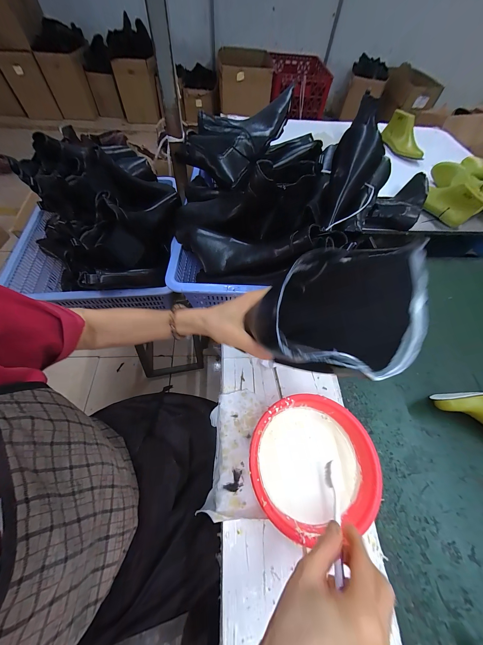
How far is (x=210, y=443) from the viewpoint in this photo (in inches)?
20.14

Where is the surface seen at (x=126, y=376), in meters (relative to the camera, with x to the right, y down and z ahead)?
(-0.616, 0.291, 1.204)

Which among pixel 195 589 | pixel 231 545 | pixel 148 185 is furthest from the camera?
pixel 148 185

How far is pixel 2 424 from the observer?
0.169 metres

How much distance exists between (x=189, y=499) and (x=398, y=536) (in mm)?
369

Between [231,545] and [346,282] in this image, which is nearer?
[346,282]

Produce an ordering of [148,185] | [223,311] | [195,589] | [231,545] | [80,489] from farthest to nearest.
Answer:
[148,185] > [195,589] > [231,545] > [223,311] > [80,489]

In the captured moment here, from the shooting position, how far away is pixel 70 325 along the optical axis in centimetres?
30.9

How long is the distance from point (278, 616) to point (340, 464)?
0.750 ft

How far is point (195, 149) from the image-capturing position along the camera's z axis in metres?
0.477

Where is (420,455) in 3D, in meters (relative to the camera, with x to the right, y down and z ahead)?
(0.355, 0.263, 0.448)

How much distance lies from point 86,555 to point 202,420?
33.6 cm

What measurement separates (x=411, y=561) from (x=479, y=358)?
0.498 metres

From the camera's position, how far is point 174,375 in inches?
48.06

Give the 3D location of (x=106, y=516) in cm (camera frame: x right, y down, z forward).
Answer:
(-14.2, 20.4, 23.7)

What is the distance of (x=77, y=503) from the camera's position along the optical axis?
0.666ft

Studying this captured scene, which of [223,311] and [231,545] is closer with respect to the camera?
[223,311]

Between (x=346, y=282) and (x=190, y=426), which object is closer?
(x=346, y=282)

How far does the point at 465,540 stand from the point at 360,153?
2.306ft

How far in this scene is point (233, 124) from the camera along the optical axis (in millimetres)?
471

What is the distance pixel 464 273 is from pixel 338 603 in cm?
90.2

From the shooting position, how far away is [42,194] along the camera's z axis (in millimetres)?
420

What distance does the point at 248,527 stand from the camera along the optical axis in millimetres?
356
